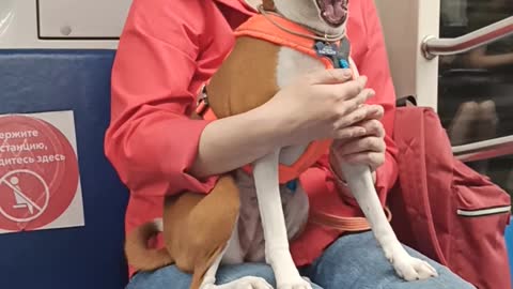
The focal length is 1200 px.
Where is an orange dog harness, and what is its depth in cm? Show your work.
Position in the image: (304, 46)
Endpoints: (289, 20), (293, 189)
Apparent size = sqrt((293 - 289)^2 + (189 - 20)^2) = 169 px
Actual size: about 22.0 cm
Depth = focal length * actual size / apparent size = 1200 * 22.0 / 169 = 156.2 cm
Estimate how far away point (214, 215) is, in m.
1.565
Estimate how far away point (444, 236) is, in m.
1.819
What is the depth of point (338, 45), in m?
1.572
